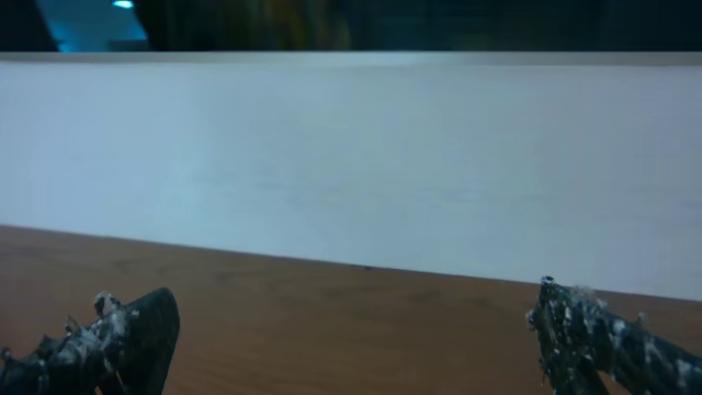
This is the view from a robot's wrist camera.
[request] I'd like the distance from the camera to point column 547, row 248.
(A) 59.0 centimetres (B) 100.0 centimetres
[reply] A
[request] I'd like the distance from the camera to point column 340, row 233.
(A) 35.1 centimetres (B) 64.2 centimetres
[reply] B
[request] I'd like the distance from the camera to the white wall seen at column 351, row 165.
(A) 99.8 centimetres (B) 61.1 centimetres
[reply] B
[request] I'd like the distance from the camera to point column 139, row 148.
(A) 134.4 centimetres (B) 34.3 centimetres (C) 67.9 centimetres
[reply] C
[request] I'd like the distance from the camera to point column 578, row 33.
(A) 51.9 centimetres (B) 103.7 centimetres
[reply] A
[request] I'd like the distance from the camera to point column 625, row 330.
(A) 6.9 centimetres (B) 11.8 centimetres (C) 4.0 centimetres
[reply] A
[request] is the camera less than 100 centimetres away from point column 634, row 148
(A) No (B) Yes
[reply] B
